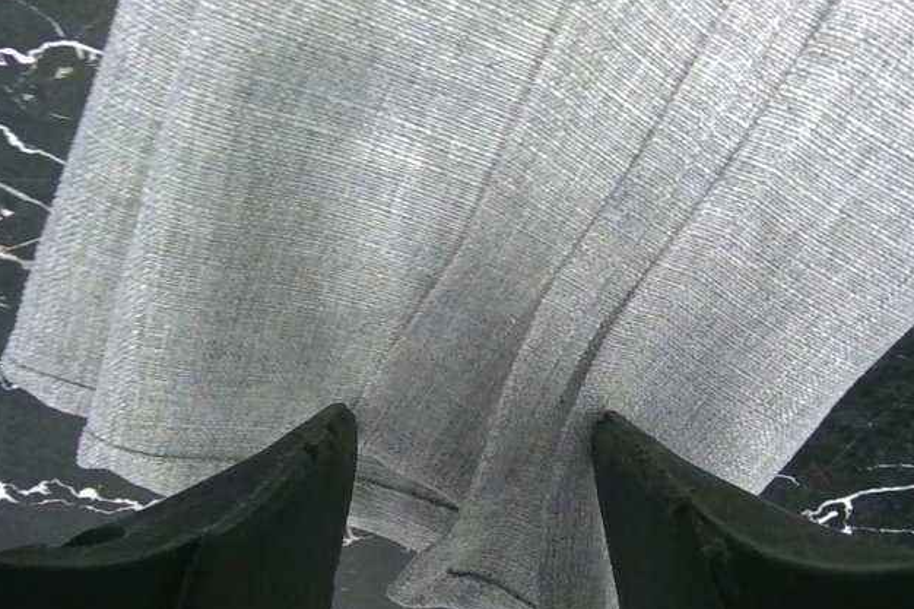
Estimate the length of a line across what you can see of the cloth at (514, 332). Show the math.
True size ≈ 19.2 cm
Edges: (13, 332), (904, 332)
Apparent size = 904 - 13 = 891 px
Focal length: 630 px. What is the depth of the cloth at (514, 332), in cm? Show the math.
Distance = focal length * true size / apparent size = 630 * 19.2 / 891 = 13.6 cm
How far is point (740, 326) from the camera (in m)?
0.138
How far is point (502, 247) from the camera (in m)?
0.135
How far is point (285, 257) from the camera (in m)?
0.131
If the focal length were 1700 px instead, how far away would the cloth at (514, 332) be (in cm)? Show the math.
Distance = focal length * true size / apparent size = 1700 * 19.2 / 891 = 36.6 cm
